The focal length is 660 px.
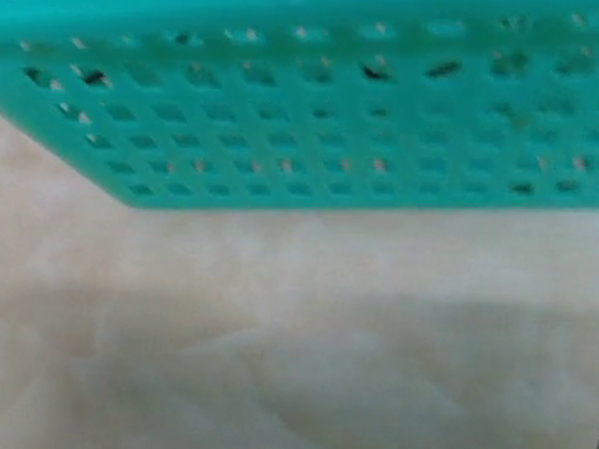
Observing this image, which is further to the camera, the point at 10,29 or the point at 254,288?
the point at 254,288

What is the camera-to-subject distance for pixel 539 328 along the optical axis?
16.1 centimetres

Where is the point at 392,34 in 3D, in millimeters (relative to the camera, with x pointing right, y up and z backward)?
(15, 30, -103)

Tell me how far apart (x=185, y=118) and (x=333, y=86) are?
3.3 centimetres

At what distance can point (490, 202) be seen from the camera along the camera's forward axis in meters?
0.168

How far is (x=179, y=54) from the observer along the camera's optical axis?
0.355 ft

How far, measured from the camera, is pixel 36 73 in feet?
0.388

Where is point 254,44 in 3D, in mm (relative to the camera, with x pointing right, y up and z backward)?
(-7, 29, -105)

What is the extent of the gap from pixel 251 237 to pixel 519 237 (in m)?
0.071

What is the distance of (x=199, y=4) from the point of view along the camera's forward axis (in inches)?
3.23

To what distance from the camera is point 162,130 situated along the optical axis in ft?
0.452

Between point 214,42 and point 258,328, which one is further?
point 258,328

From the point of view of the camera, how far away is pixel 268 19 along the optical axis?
0.271 feet

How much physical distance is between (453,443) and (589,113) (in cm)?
7.5

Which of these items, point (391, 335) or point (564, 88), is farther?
point (391, 335)

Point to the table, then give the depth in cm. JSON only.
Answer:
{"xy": [241, 335], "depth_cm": 16.9}

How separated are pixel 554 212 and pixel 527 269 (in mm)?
19

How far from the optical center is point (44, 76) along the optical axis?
0.119 metres
